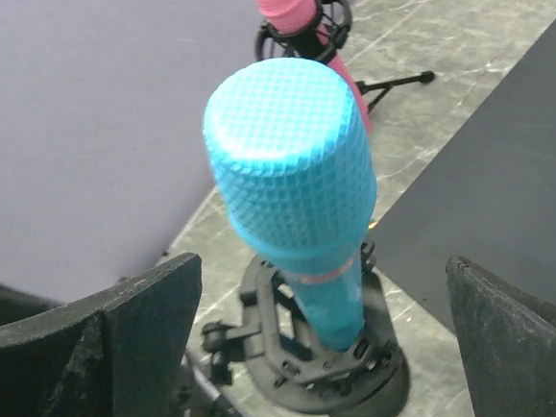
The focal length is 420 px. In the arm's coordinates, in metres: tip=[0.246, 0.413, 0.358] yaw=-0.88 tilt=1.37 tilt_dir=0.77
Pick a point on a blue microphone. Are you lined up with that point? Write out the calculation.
Blue microphone: pixel (283, 122)
Where the gripper would land if lowered straight down: (321, 264)
Gap right in the image ≈ 0.021 m (as if seen from straight overhead; perspective puts the point's pixel left of the landing spot)
Gap up in the image ≈ 0.008 m
Image right, in the arm's axes = (cos(yaw), sin(yaw)) = (cos(-0.88), sin(-0.88)) = (0.637, -0.771)
Image up, in the arm's axes = (-sin(yaw), cos(yaw)) = (0.771, 0.637)
Move = gap right × image right + gap up × image up = 0.021 × (0.637, -0.771) + 0.008 × (0.771, 0.637) = (0.020, -0.011) m
New position = tip + move = (0.246, 0.413) + (0.020, -0.011) = (0.266, 0.402) m
Distance to move = √(0.020² + (-0.011)²) = 0.023 m
Lined up (within 0.02 m)? 0.023 ≥ 0.02, so no
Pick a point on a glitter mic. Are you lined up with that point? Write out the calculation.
Glitter mic: pixel (289, 5)
Where the gripper would land if lowered straight down: (321, 264)
Gap right in the image ≈ -0.061 m
Gap up in the image ≈ 0.249 m
Image right, in the arm's axes = (cos(yaw), sin(yaw)) = (cos(-0.88), sin(-0.88)) = (0.637, -0.771)
Image up, in the arm's axes = (-sin(yaw), cos(yaw)) = (0.771, 0.637)
Move = gap right × image right + gap up × image up = -0.061 × (0.637, -0.771) + 0.249 × (0.771, 0.637) = (0.153, 0.206) m
New position = tip + move = (0.246, 0.413) + (0.153, 0.206) = (0.399, 0.619) m
Distance to move = √(0.153² + 0.206²) = 0.257 m
Lined up (within 0.02 m)? 0.257 ≥ 0.02, so no
